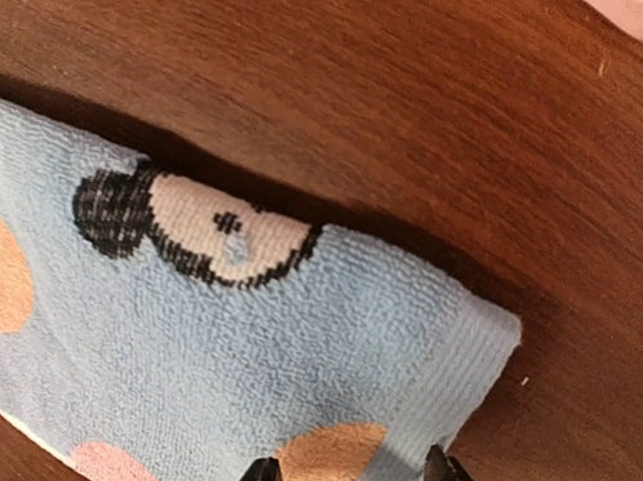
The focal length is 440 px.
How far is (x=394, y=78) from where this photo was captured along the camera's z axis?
0.268ft

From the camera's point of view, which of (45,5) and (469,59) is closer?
(469,59)

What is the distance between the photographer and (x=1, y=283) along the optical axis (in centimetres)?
12.0

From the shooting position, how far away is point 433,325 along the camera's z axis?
81 millimetres

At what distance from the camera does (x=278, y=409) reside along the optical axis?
0.313ft

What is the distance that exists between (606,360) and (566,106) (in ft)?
0.190

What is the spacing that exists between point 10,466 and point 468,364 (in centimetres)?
23.9

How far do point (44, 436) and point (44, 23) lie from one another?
0.468 feet

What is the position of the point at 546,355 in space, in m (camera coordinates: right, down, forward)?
(0.050, 0.026, 0.087)

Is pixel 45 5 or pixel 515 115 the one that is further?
pixel 45 5

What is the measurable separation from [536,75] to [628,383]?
7.4cm

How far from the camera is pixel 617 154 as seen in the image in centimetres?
7.3

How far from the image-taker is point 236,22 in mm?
87

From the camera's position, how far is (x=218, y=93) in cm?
9.2

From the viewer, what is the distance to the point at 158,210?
0.088 m

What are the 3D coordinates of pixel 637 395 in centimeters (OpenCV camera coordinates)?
(7.7, 3.8, 8.3)

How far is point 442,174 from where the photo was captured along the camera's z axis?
0.275 ft

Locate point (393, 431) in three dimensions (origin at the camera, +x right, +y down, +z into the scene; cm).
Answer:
(1.6, 4.3, 9.1)

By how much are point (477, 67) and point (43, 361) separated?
5.95 inches
